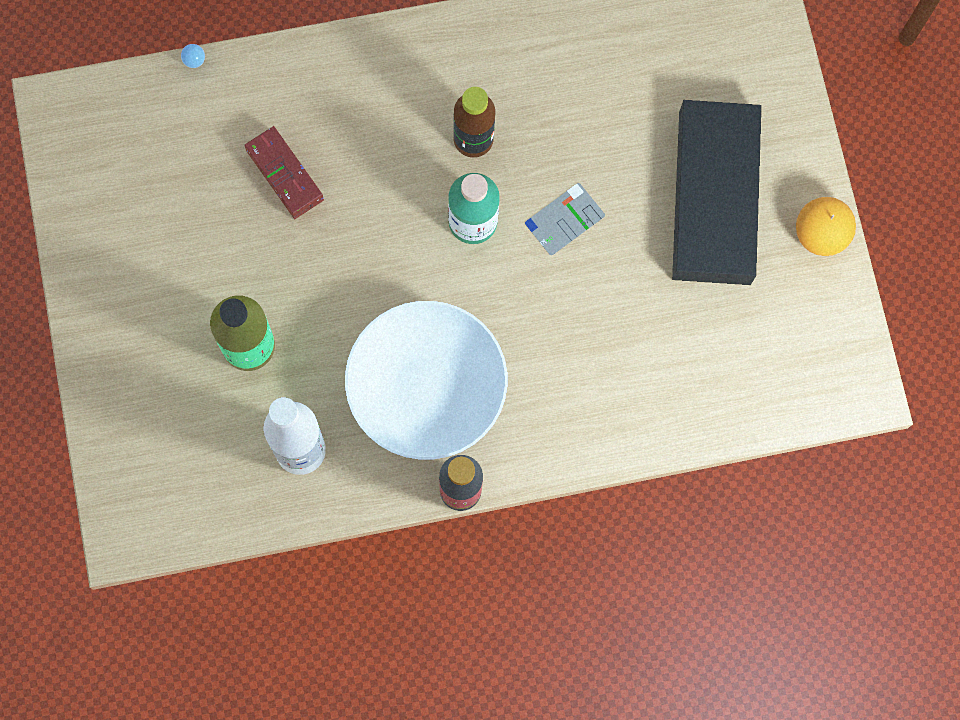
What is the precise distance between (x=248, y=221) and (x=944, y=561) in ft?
4.405

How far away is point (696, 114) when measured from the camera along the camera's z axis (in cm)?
221.1

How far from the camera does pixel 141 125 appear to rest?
88.25 inches

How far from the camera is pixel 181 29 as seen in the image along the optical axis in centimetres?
310.6

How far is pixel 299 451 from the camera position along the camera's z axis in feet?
6.598

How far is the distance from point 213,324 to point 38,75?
44.2 cm

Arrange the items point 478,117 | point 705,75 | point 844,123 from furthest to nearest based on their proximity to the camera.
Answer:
point 844,123
point 705,75
point 478,117

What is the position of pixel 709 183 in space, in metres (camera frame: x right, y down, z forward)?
(0.277, -0.213, 2.191)

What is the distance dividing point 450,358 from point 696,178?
368 mm

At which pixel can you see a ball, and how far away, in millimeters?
(192, 56), 2233 millimeters

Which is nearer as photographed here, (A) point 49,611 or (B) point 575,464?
(B) point 575,464

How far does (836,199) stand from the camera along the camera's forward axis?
2180mm

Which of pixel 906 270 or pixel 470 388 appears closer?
pixel 470 388

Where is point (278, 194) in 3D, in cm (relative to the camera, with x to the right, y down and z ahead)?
(-24.5, -20.1, 220.7)

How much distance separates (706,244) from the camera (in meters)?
2.174

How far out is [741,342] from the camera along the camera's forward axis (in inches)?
86.31

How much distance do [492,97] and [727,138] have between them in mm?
296

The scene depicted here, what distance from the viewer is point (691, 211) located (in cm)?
218.3
